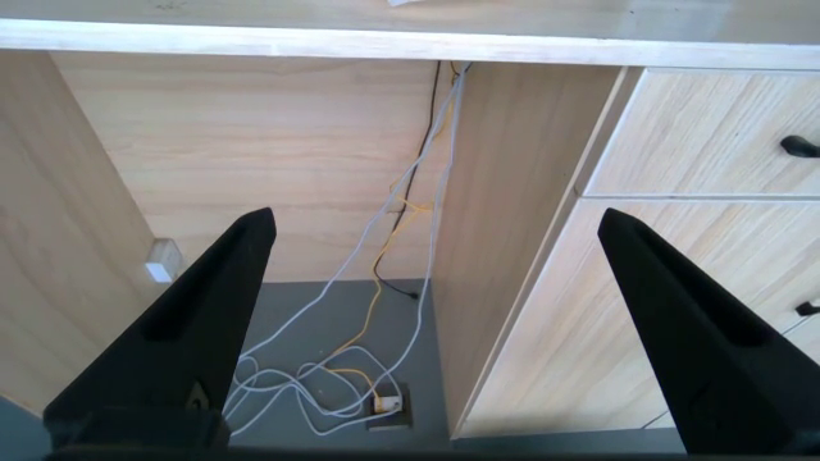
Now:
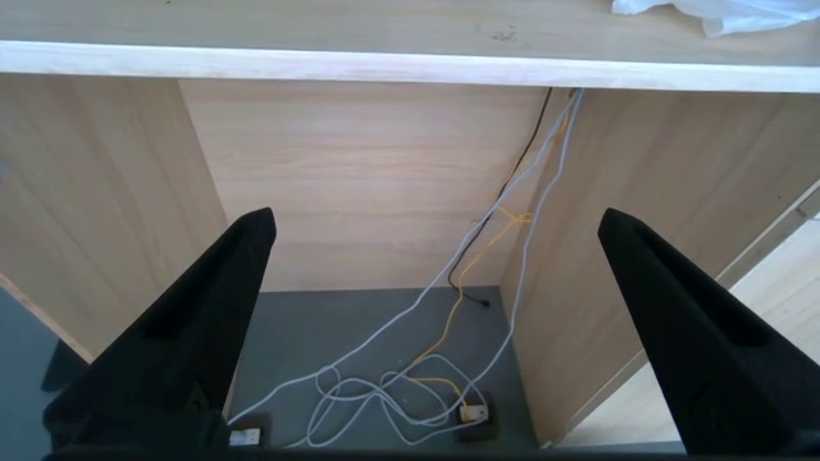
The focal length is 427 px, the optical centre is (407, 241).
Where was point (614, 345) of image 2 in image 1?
[485, 333]
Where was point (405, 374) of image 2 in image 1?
[323, 365]
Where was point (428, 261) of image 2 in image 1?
[353, 253]
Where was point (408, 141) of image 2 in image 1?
[305, 130]
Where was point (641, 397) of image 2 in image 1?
[519, 383]
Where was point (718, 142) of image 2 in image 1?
[536, 122]
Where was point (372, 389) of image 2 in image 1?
[287, 380]
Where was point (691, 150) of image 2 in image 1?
[523, 132]
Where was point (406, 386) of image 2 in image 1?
[323, 377]
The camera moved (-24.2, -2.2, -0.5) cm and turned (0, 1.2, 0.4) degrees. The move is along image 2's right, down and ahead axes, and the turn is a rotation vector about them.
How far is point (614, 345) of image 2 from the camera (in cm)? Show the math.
In image 1: (485, 333)
Lens distortion: small
With the camera's turn undone = (485, 333) rotated by (0, -1.2, -0.4) degrees = (476, 332)
Disparity in x = 476 - 614 = -138 px
Pixels from centre = 476 - 407 = 69 px
Depth = (focal length * move right - pixels from centre * move ahead) / disparity = (427 * (-24.2) - 69 * (-0.5)) / (-138) = (-10333.4 - (-34.5)) / (-138) = -10298.9 / (-138) = 74.6 cm
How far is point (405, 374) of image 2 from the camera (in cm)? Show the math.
In image 1: (323, 365)
Lens distortion: small
With the camera's turn undone = (323, 365) rotated by (0, -1.2, -0.4) degrees = (315, 366)
Disparity in x = 315 - 405 = -90 px
Pixels from centre = 315 - 407 = -92 px
Depth = (focal length * move right - pixels from centre * move ahead) / disparity = (427 * (-24.2) - (-92) * (-0.5)) / (-90) = (-10333.4 - 46) / (-90) = -10379.4 / (-90) = 115.3 cm
